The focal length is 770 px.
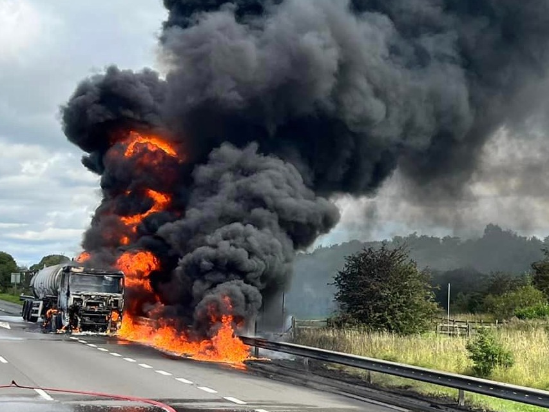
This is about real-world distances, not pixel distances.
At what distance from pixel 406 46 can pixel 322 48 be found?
526 cm

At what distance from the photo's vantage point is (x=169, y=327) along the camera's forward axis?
26.5 meters

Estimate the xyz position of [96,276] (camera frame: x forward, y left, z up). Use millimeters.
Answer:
(29947, 7026, -2770)

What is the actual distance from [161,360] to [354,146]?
46.1ft

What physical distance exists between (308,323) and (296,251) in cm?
503

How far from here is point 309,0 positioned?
1129 inches

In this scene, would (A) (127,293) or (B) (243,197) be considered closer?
(B) (243,197)

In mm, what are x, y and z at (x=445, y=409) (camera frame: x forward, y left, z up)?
(13399, -2965, -3533)

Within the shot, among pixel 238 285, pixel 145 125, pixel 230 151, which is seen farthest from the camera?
pixel 145 125

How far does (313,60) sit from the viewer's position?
2812cm

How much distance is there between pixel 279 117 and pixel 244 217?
18.0 ft

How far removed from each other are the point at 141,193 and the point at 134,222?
1423mm

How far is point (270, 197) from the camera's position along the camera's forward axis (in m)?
25.9

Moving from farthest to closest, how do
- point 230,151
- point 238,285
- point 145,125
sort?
point 145,125 > point 230,151 > point 238,285

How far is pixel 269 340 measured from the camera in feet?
72.6

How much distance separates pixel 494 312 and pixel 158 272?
91.3ft

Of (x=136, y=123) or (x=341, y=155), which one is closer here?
(x=341, y=155)

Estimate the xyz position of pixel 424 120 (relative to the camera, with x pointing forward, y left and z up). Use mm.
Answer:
(31650, -6151, 3481)

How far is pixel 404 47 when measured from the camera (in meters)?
32.2

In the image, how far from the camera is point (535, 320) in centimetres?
3579

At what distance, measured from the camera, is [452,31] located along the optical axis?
3236cm

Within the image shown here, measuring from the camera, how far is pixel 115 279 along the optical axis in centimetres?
3007

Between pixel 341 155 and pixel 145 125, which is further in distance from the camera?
pixel 145 125
